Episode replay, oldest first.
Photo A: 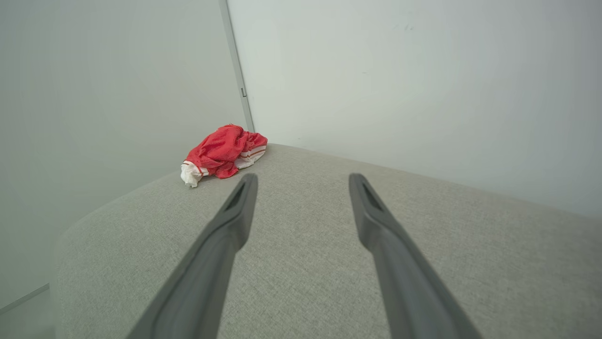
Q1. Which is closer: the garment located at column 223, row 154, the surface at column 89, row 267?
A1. The surface at column 89, row 267

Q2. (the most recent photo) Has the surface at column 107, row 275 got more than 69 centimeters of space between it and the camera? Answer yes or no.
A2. No

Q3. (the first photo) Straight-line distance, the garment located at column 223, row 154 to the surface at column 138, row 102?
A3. 46.7 centimeters

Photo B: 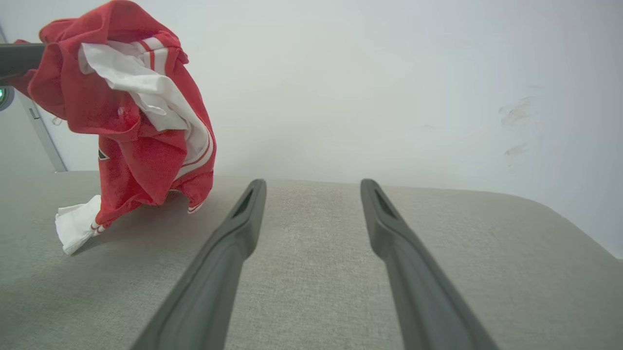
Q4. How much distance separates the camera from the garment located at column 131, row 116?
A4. 19.4 centimeters

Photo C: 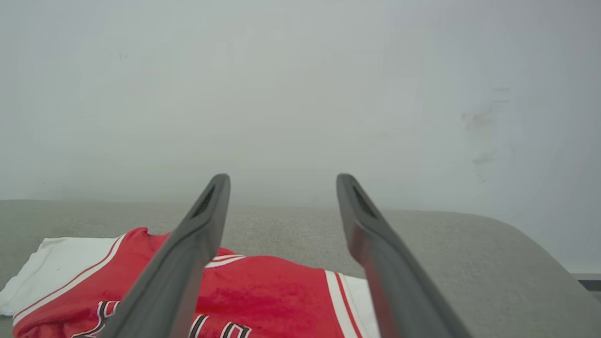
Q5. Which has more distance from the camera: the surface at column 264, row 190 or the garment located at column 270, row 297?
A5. The surface at column 264, row 190

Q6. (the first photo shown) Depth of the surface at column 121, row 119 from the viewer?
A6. 68.1 centimeters

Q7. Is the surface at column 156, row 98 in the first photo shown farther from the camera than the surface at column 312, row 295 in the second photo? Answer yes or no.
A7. Yes

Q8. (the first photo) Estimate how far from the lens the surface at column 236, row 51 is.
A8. 90.2 centimeters

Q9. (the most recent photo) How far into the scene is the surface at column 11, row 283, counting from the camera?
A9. 28.1 centimeters

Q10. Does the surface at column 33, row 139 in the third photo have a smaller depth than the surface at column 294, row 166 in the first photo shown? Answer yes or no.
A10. No

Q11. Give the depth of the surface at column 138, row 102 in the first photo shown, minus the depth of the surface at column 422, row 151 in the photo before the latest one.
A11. 12.4 centimeters

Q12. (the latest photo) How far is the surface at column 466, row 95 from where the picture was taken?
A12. 53.0 centimeters

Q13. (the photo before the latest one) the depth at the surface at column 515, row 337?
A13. 18.7 centimeters

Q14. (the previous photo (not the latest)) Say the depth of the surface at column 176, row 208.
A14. 35.8 centimeters

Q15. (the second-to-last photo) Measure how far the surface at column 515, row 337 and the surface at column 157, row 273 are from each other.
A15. 34.3 centimeters

